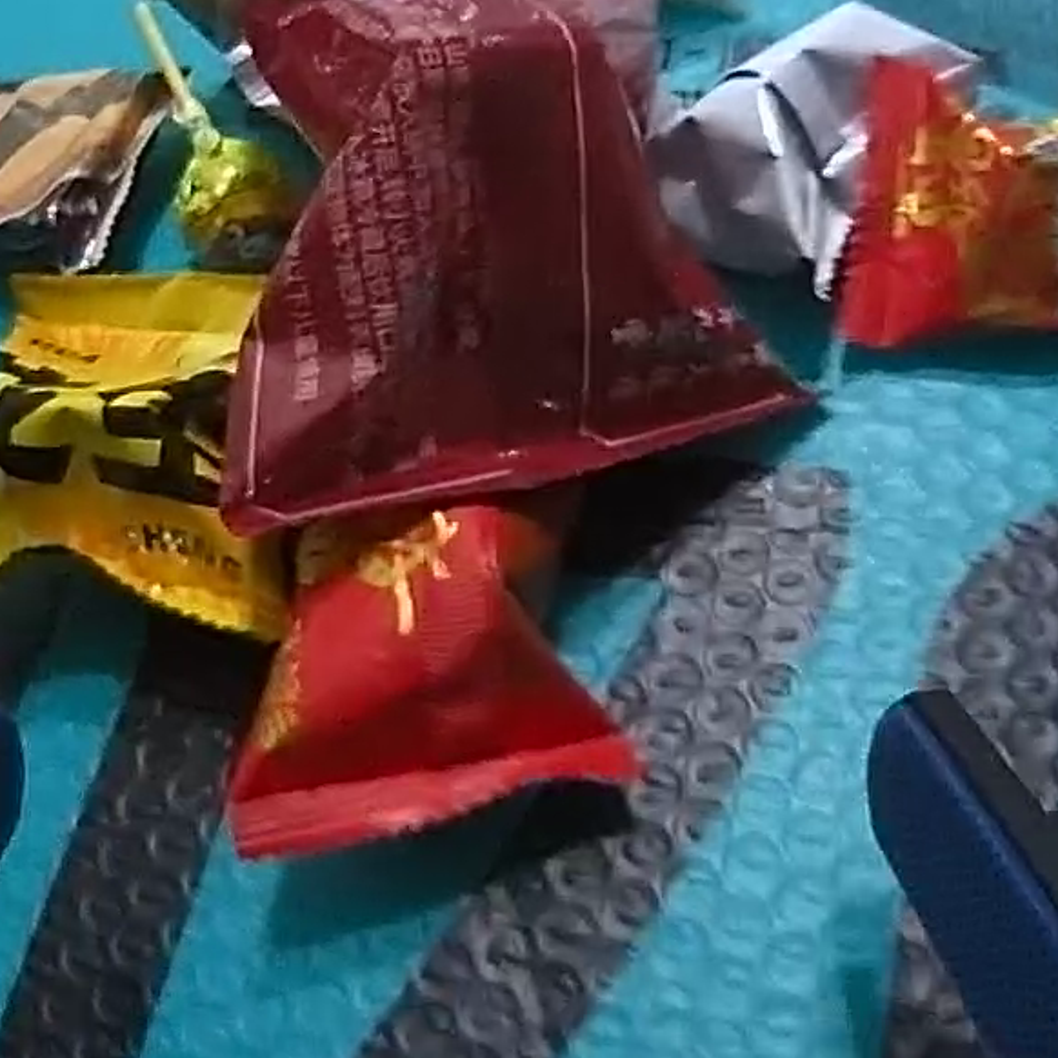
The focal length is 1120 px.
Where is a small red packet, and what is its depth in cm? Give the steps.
Pixel: (415, 704)
Endpoints: (372, 520), (440, 823)
Size in the image = sqrt((440 - 372)^2 + (823 - 520)^2) = 311 px
Real size ≈ 4.0 cm
Depth = focal length * real size / size in the image = 1120 * 4.0 / 311 = 14.4 cm
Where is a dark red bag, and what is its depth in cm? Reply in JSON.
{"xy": [488, 249], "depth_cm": 15.3}
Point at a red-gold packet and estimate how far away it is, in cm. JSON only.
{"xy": [1033, 213], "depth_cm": 16.7}
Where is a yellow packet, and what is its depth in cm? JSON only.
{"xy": [106, 486], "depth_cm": 16.7}
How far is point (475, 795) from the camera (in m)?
0.13
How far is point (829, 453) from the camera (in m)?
0.17
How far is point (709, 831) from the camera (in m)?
0.14
